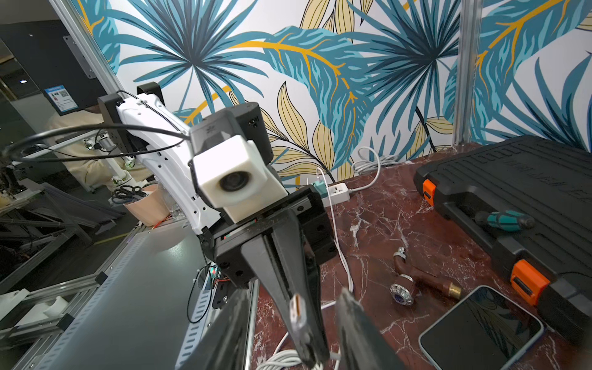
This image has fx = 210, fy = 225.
1. The phone at [488, 330] sits on which side of the fingers, left or right?
Right, judging by the image.
2. Where does the phone at [488, 330] lie vertically with respect to the gripper's line of approach, according to the wrist camera? No need to be exact.
Just 9 in down.
3. Advance the TCP 7.5 in along its approach direction: would it remain short of the phone at [488, 330]? (yes/no)
no
